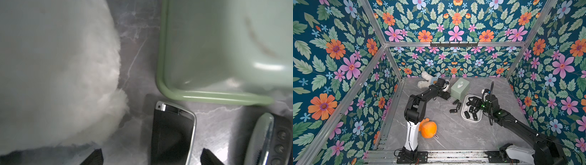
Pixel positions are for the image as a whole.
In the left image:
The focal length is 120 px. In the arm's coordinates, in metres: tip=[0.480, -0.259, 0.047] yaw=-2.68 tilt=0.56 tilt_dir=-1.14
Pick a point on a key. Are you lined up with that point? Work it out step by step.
Key: pixel (171, 146)
Going straight down, the gripper lands at: (153, 148)
Gap right in the picture ≈ 0.016 m
Gap up in the picture ≈ 0.001 m
Picture right, in the arm's axes = (cos(yaw), sin(yaw)) = (cos(-2.68), sin(-2.68)) = (-0.895, -0.445)
Picture up, in the arm's axes = (-sin(yaw), cos(yaw)) = (0.445, -0.895)
Move = gap right × picture right + gap up × picture up = 0.016 × (-0.895, -0.445) + 0.001 × (0.445, -0.895) = (-0.014, -0.008) m
Target = tip + move = (0.480, -0.259) + (-0.014, -0.008) = (0.466, -0.267) m
Distance to move = √((-0.014)² + (-0.008)²) = 0.016 m
Lined up (within 0.02 m)? 0.016 < 0.02, so yes
